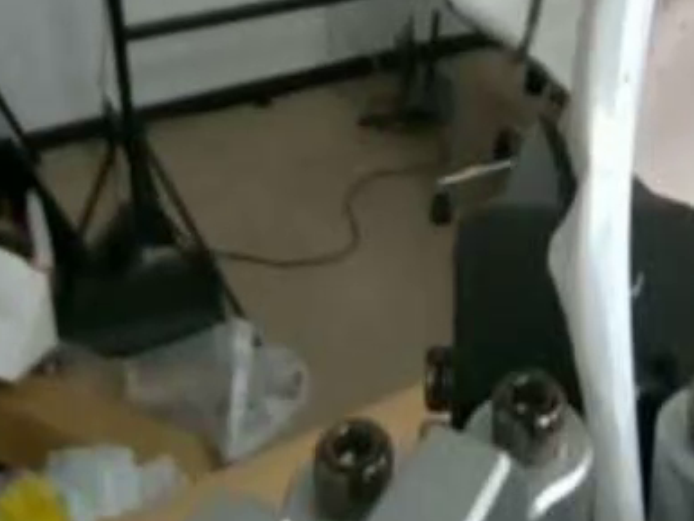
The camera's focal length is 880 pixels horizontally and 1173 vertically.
The camera sees the spot at (98, 36) at a depth of 9.1 feet.
The spot at (303, 330) lies at roughly 7.2 feet from the camera.
The distance between the lens and the spot at (168, 247) is 7.3 feet.
The z-distance from the camera to the spot at (235, 233) is 8.2 feet.
Seen from the camera, the spot at (246, 332) lies at a depth of 6.3 feet.
From where the picture was taken, the spot at (384, 123) is about 9.8 feet away.
